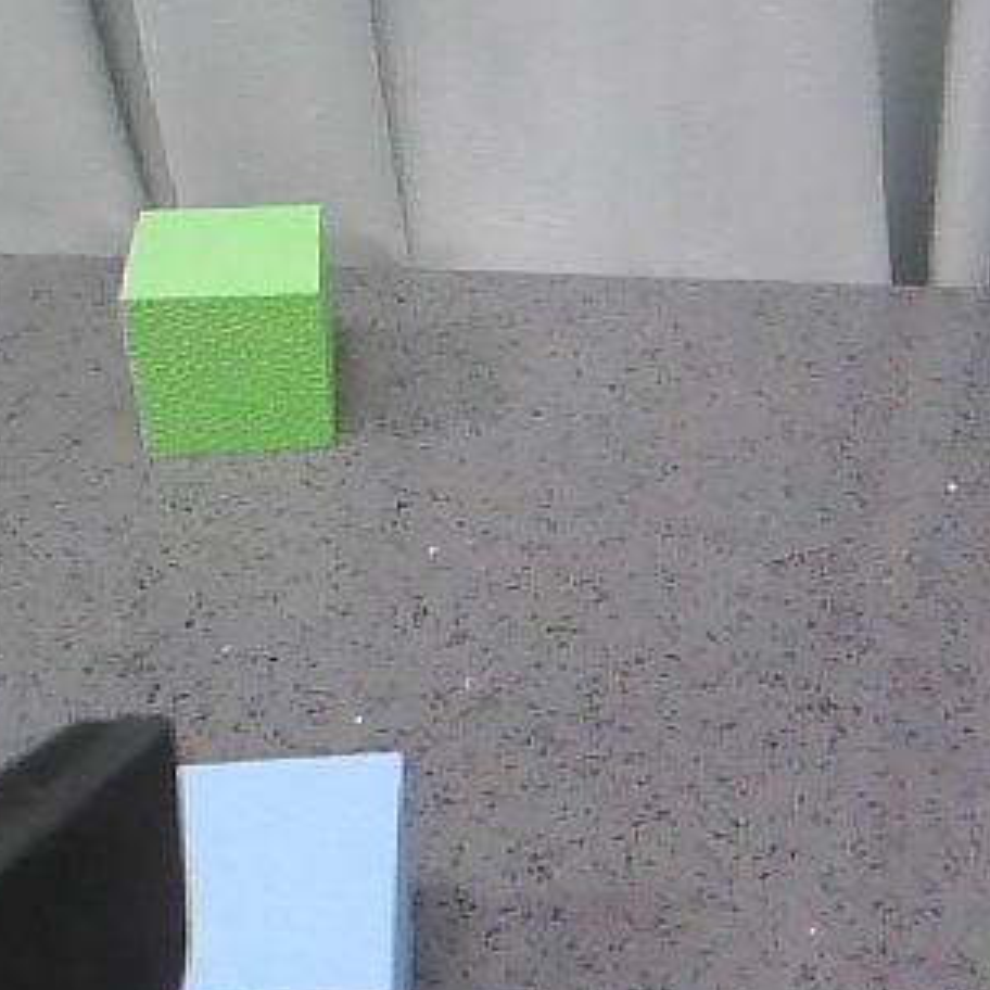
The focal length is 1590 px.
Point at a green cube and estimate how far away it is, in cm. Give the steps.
Location: (229, 327)
Edges: (220, 209), (234, 450)
Span in the image = √((234 − 220)² + (450 − 209)²) = 241 px
True span ≈ 8.2 cm
Depth = focal length × true span / span in the image = 1590 × 8.2 / 241 = 54.1 cm
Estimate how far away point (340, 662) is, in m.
0.454
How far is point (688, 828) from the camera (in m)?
0.408
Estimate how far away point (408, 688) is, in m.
0.446
